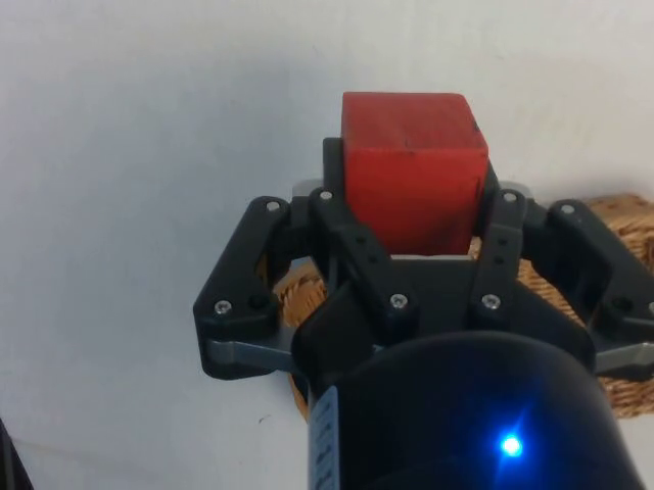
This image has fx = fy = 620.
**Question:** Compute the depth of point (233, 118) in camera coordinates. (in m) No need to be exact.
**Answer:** It's 0.39 meters away.

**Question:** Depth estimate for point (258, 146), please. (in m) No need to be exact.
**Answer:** Depth: 0.40 meters.

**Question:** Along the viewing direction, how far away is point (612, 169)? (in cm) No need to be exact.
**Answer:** Close to 42 centimeters.

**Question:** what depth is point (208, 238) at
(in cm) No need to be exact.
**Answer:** Around 44 centimeters.

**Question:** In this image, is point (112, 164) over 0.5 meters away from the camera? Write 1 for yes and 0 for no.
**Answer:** 0

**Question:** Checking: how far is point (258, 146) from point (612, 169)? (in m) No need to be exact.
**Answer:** approx 0.24 meters

